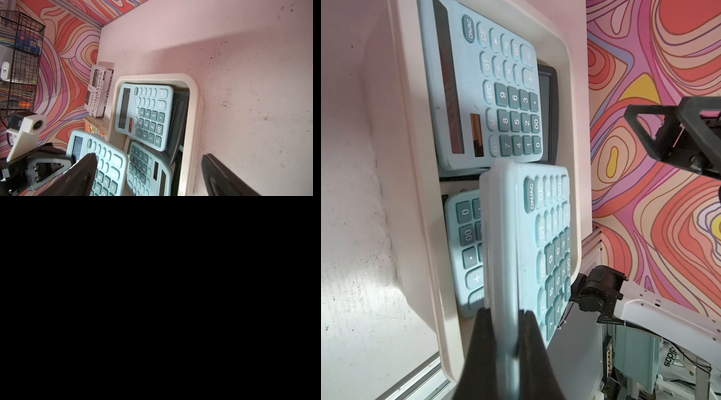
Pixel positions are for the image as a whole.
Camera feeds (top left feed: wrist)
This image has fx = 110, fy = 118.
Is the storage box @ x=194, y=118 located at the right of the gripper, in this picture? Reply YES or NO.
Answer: YES
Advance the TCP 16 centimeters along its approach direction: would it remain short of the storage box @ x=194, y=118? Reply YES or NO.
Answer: NO
